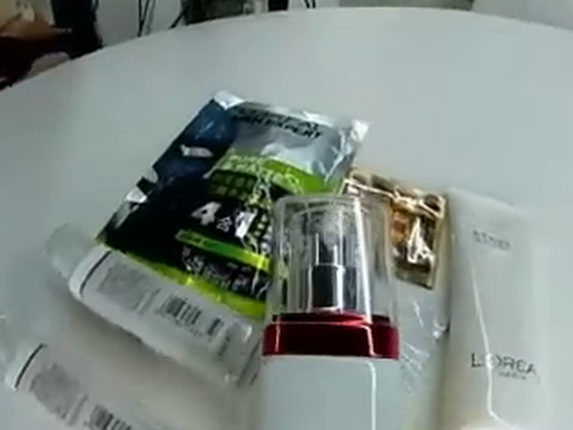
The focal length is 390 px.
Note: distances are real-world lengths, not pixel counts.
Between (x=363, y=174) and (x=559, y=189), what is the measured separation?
15.4cm

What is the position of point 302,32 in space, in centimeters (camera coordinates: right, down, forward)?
(1.3, -20.2, 39.1)

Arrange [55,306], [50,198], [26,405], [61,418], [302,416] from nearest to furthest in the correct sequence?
[302,416], [61,418], [26,405], [55,306], [50,198]

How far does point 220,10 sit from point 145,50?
2.01 metres

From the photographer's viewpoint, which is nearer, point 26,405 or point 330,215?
point 330,215

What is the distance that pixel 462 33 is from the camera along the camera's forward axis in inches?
16.90

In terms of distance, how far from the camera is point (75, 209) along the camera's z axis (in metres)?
0.22

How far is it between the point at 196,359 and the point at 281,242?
0.06 m

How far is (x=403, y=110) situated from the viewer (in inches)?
11.27

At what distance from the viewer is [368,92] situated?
0.30 metres

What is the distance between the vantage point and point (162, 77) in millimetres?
323

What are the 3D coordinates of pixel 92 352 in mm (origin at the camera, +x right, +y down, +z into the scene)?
(-94, 61, 158)

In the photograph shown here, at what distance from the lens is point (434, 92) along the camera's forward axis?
12.23 inches

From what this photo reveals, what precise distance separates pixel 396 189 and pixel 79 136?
23.9 centimetres

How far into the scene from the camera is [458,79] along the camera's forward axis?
1.096ft

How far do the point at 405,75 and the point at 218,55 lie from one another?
0.577 feet

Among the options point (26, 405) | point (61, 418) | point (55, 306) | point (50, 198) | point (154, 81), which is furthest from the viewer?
point (154, 81)

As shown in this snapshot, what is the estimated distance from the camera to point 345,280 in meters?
0.10

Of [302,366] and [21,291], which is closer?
[302,366]

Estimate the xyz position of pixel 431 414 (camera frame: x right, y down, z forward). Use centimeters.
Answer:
(6.0, 8.3, 13.8)

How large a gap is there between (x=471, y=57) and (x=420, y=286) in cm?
32.4

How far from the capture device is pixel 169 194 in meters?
0.22

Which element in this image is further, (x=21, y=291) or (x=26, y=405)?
(x=21, y=291)
